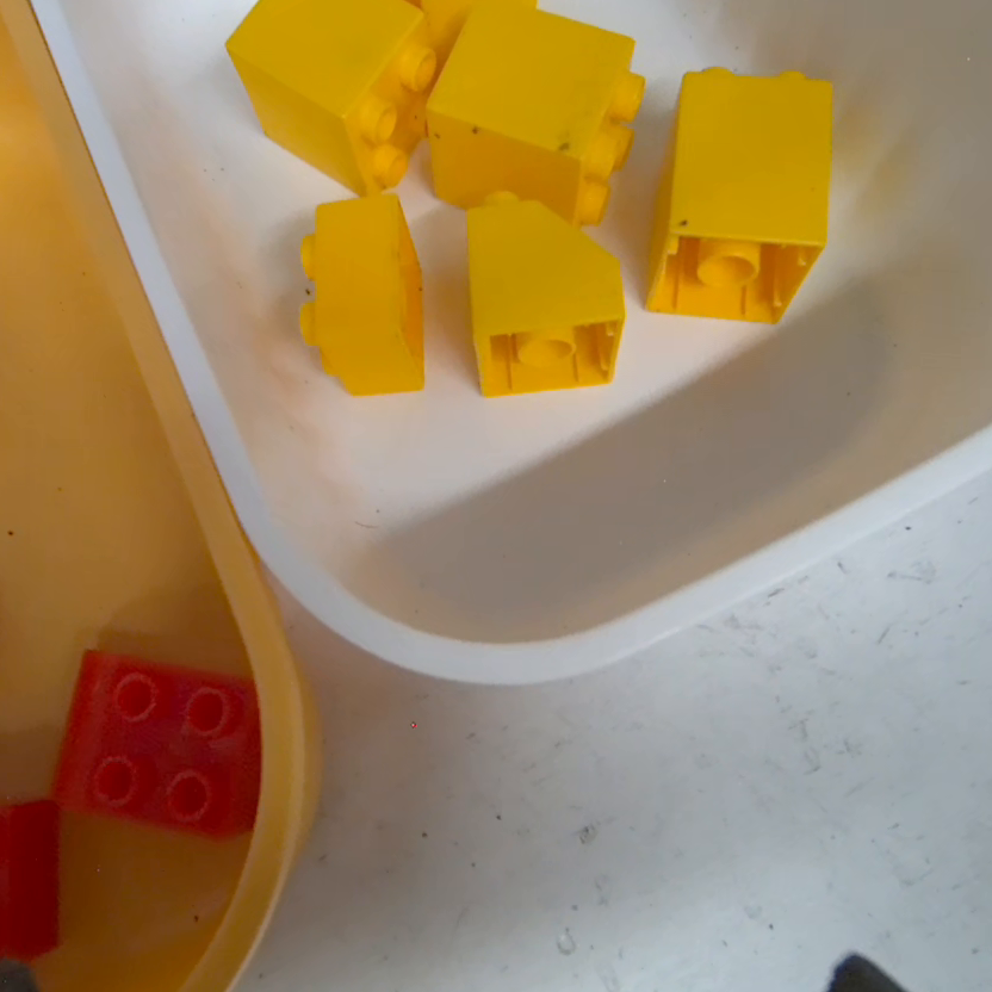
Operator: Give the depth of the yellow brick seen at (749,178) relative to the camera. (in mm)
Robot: The estimated depth of the yellow brick seen at (749,178) from the camera is 168 mm.
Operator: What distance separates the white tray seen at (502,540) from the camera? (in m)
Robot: Seen from the camera, the white tray seen at (502,540) lies at a depth of 0.190 m.
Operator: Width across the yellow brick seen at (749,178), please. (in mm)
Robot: A gripper closing on the yellow brick seen at (749,178) needs an opening of about 34 mm.
